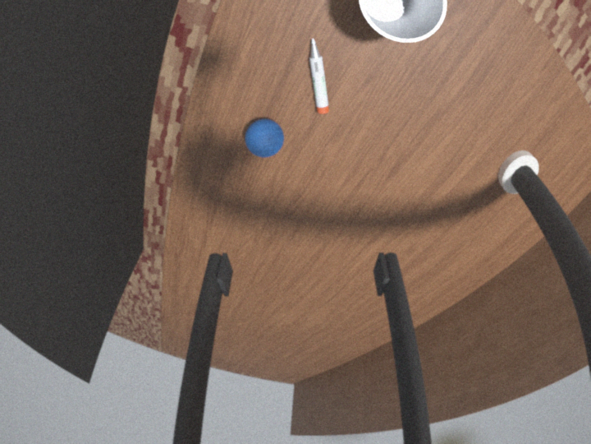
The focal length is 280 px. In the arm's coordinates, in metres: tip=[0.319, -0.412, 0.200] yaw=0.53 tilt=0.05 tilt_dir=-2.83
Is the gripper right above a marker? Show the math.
Marker: at (318, 80)
Spot straight below the gripper: (312, 80)
Error right in the image ~ 0.008 m
Error up in the image ~ 0.002 m
Image right, in the arm's axes = (cos(yaw), sin(yaw)) = (cos(0.53), sin(0.53)) = (0.863, 0.506)
Image up, in the arm's axes = (-sin(yaw), cos(yaw)) = (-0.506, 0.863)
Move = error right * image right + error up * image up = 0.008 * (0.863, 0.506) + 0.002 * (-0.506, 0.863) = (0.006, 0.006) m
Goal = tip + move = (0.319, -0.412) + (0.006, 0.006) = (0.325, -0.406) m
Length of the move = sqrt(0.006**2 + 0.006**2) = 0.008 m
Lined up (within 0.02 m)? 0.008 < 0.02, so yes
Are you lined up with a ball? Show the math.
Ball: at (264, 138)
Spot straight below the gripper: (312, 80)
Error right in the image ~ -0.064 m
Error up in the image ~ -0.069 m
Image right, in the arm's axes = (cos(yaw), sin(yaw)) = (cos(0.53), sin(0.53)) = (0.863, 0.506)
Image up, in the arm's axes = (-sin(yaw), cos(yaw)) = (-0.506, 0.863)
Move = error right * image right + error up * image up = -0.064 * (0.863, 0.506) + (-0.069) * (-0.506, 0.863) = (-0.020, -0.092) m
Goal = tip + move = (0.319, -0.412) + (-0.020, -0.092) = (0.299, -0.504) m
Length of the move = sqrt((-0.020)**2 + (-0.092)**2) = 0.094 m
Lined up (within 0.02 m)? 0.094 >= 0.02, so no
